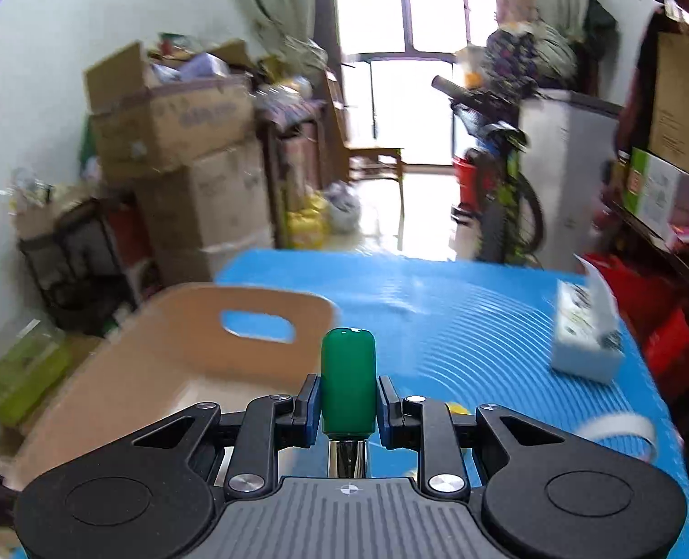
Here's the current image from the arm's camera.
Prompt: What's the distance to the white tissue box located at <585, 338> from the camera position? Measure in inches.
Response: 11.8 in

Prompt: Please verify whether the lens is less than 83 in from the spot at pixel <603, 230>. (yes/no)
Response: yes

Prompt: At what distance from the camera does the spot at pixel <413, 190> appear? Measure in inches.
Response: 98.2 in

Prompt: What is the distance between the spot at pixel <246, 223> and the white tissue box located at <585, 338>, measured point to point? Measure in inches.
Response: 40.2 in

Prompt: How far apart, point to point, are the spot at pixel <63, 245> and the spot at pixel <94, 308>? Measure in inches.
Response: 9.1 in

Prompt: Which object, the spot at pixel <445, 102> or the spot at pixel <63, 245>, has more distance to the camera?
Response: the spot at pixel <445, 102>

